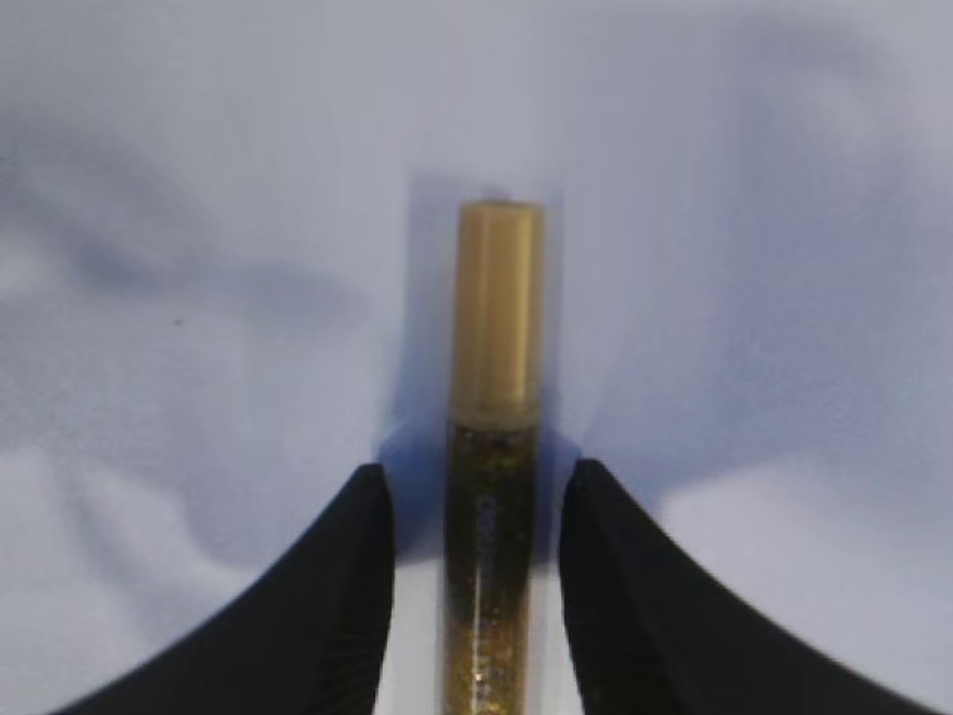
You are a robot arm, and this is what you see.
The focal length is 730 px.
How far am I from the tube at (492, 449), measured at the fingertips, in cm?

About 1.6 cm straight-line.

